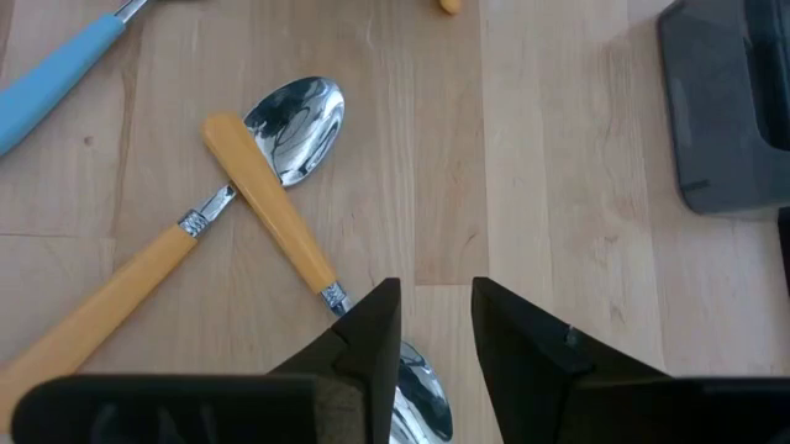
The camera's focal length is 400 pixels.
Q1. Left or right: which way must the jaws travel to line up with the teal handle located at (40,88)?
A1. left

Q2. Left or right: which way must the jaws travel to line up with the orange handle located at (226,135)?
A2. left

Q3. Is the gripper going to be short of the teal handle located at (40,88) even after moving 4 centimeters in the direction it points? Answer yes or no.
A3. Yes.

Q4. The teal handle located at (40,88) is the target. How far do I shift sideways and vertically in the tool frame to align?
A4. The gripper should go 15.8 centimeters left and 5.1 centimeters up.

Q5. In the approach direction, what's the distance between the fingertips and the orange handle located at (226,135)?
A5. Roughly 9.0 centimeters.

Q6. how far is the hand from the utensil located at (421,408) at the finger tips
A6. About 10.2 centimeters straight-line.

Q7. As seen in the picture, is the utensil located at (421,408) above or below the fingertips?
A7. The utensil located at (421,408) appears below the fingertips in the picture.

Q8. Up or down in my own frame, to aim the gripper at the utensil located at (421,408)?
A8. To aim directly at the utensil located at (421,408), the end effector must shift, in its own frame, down.

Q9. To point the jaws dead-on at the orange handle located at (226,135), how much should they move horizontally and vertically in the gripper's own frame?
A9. Go 9.0 centimeters left and 3.0 centimeters up.

